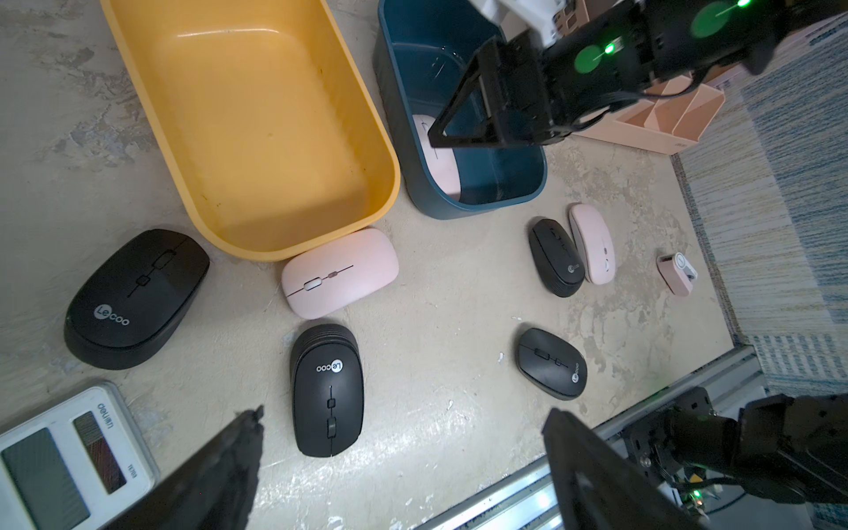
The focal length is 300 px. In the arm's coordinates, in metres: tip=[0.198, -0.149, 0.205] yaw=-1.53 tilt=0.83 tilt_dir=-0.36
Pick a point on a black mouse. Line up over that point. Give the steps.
Black mouse: pixel (130, 304)
Going straight down, the gripper lands at: (332, 380)
Offset right in the picture ≈ -0.138 m
Offset up in the picture ≈ 0.050 m
Picture right, in the arm's axes = (cos(yaw), sin(yaw)) = (cos(-1.53), sin(-1.53)) = (0.041, -0.999)
Picture up, in the arm's axes = (-sin(yaw), cos(yaw)) = (0.999, 0.041)
Move = offset right × picture right + offset up × picture up = -0.138 × (0.041, -0.999) + 0.050 × (0.999, 0.041) = (0.044, 0.140) m
New position = tip + move = (0.198, -0.149) + (0.044, 0.140) = (0.242, -0.009) m
Distance to move = √(0.044² + 0.140²) = 0.147 m
Lined up before the move (within 0.02 m)? 0.147 ≥ 0.02, so no
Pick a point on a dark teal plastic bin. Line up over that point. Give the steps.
Dark teal plastic bin: pixel (431, 35)
Going straight down, the gripper lands at: (332, 380)
Offset right in the picture ≈ 0.095 m
Offset up in the picture ≈ 0.379 m
Picture right, in the arm's axes = (cos(yaw), sin(yaw)) = (cos(-1.53), sin(-1.53)) = (0.041, -0.999)
Picture up, in the arm's axes = (-sin(yaw), cos(yaw)) = (0.999, 0.041)
Move = offset right × picture right + offset up × picture up = 0.095 × (0.041, -0.999) + 0.379 × (0.999, 0.041) = (0.383, -0.079) m
New position = tip + move = (0.198, -0.149) + (0.383, -0.079) = (0.581, -0.228) m
Distance to move = √(0.383² + (-0.079)²) = 0.391 m
Lined up before the move (within 0.02 m)? 0.391 ≥ 0.02, so no
